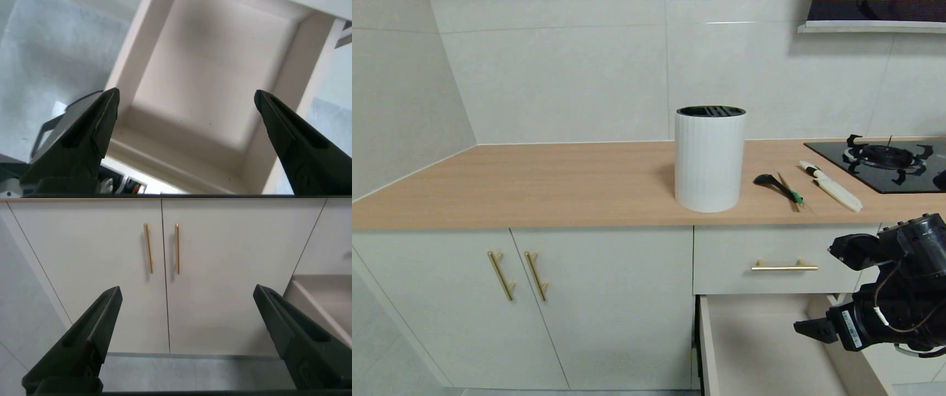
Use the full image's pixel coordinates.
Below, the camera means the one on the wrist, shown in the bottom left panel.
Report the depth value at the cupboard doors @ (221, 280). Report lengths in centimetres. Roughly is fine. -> 58 cm
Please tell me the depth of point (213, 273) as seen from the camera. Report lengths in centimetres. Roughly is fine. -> 57 cm
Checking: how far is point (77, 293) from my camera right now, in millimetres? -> 637 mm
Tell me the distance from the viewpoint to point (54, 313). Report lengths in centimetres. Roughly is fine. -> 68 cm
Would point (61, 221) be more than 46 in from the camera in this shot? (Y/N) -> N
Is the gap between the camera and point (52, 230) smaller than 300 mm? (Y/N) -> N
